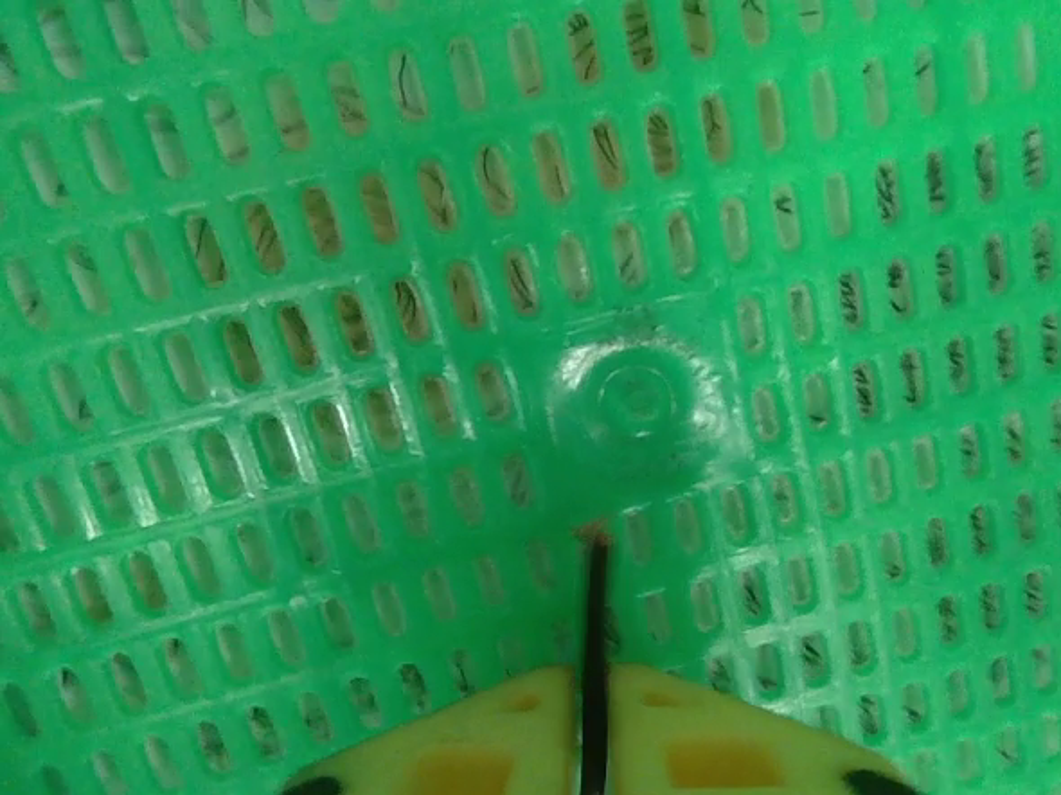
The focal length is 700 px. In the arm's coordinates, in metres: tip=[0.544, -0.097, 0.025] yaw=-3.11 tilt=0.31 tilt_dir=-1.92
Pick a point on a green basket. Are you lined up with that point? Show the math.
Green basket: pixel (389, 292)
Going straight down, the gripper lands at: (589, 698)
Error right in the image ≈ -0.023 m
Error up in the image ≈ 0.053 m
Image right, in the arm's axes = (cos(yaw), sin(yaw)) = (cos(-3.11), sin(-3.11)) = (-1.000, -0.032)
Image up, in the arm's axes = (-sin(yaw), cos(yaw)) = (0.032, -1.000)
Move = error right × image right + error up × image up = -0.023 × (-1.000, -0.032) + 0.053 × (0.032, -1.000) = (0.025, -0.052) m
New position = tip + move = (0.544, -0.097) + (0.025, -0.052) = (0.569, -0.149) m
Length of the move = √(0.025² + (-0.052)²) = 0.058 m
Lined up (within 0.02 m)? 0.058 ≥ 0.02, so no
